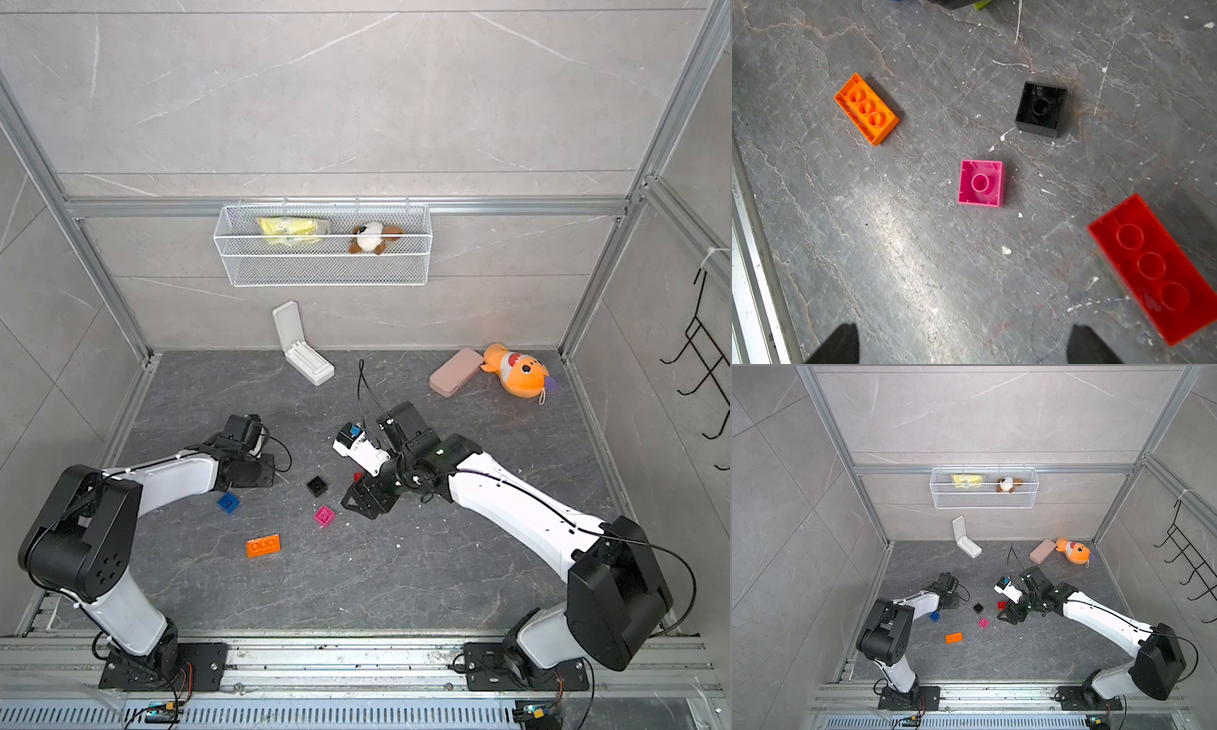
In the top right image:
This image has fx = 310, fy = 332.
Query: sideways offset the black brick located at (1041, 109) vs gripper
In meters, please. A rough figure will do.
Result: 0.05 to the right
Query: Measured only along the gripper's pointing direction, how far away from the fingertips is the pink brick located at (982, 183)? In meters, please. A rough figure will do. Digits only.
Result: 0.14
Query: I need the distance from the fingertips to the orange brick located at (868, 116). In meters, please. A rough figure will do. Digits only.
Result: 0.23
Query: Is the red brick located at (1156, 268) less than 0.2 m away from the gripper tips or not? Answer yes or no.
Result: yes
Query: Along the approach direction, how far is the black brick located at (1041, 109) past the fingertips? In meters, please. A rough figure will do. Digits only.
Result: 0.17
